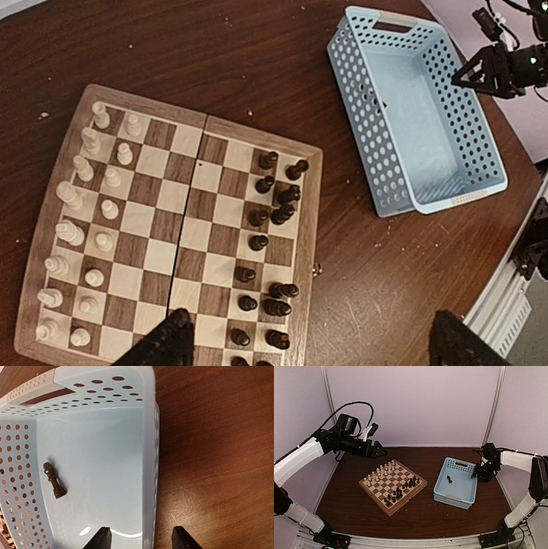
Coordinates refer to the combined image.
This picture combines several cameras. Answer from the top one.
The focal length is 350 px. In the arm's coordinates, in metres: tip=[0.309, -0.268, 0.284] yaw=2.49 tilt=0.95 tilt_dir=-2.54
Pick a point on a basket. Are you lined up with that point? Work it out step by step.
Basket: at (362, 98)
Spot straight below the gripper: (207, 312)
Gap right in the image ≈ 0.164 m
Gap up in the image ≈ 0.263 m
Image right, in the arm's axes = (cos(yaw), sin(yaw)) = (cos(2.49), sin(2.49)) = (-0.795, 0.606)
Image up, in the arm's axes = (-sin(yaw), cos(yaw)) = (-0.606, -0.795)
Move = gap right * image right + gap up * image up = 0.164 * (-0.795, 0.606) + 0.263 * (-0.606, -0.795) = (-0.290, -0.110) m
New position = tip + move = (0.309, -0.268) + (-0.290, -0.110) = (0.019, -0.378) m
Length of the move = sqrt((-0.290)^2 + (-0.110)^2) = 0.310 m
Lined up (within 0.02 m)? 0.310 >= 0.02, so no
